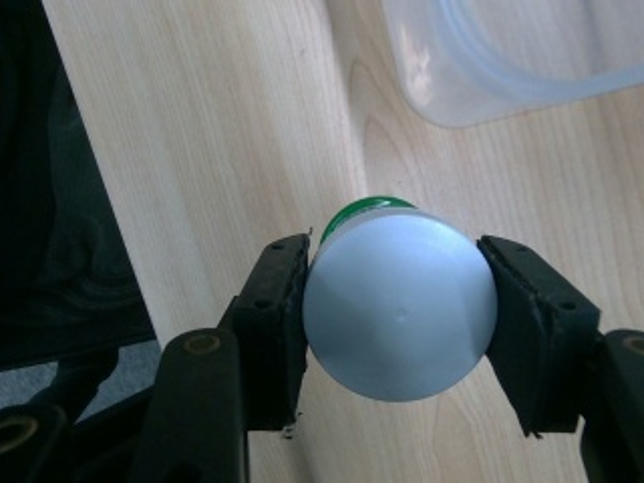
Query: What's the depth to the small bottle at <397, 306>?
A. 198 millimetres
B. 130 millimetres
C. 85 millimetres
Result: C
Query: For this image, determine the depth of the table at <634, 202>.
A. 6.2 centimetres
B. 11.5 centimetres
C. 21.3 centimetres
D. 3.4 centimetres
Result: C
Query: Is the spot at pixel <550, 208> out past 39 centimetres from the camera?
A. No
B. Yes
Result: A
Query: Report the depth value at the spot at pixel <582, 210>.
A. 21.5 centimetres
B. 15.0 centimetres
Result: A
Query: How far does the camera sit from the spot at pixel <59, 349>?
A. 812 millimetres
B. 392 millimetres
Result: B
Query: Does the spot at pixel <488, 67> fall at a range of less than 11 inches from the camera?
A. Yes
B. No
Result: A
